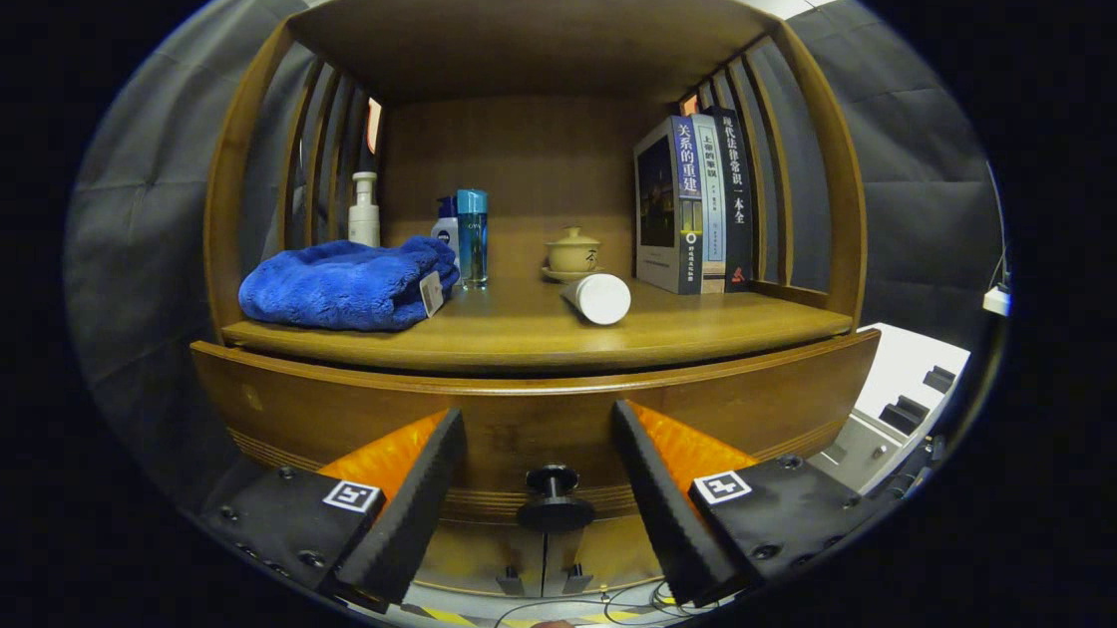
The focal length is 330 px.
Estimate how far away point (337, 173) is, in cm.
36.9
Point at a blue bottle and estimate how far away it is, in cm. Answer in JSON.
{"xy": [471, 198], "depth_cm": 41.5}
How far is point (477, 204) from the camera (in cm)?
41.8
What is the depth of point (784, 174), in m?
0.276
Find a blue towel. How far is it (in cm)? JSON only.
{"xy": [338, 286], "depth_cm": 20.0}
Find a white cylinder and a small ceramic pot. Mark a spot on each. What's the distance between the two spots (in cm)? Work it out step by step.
White cylinder: at (599, 296), depth ≈ 23.5 cm
Small ceramic pot: at (572, 251), depth ≈ 44.8 cm
Gap across the image ≈ 6.2 cm
Depth gap = 44.8 − 23.5 = 21.3 cm
Distance = √(gap across the image² + depth gap²) = √(6.2² + 21.3²) = 22.2 cm
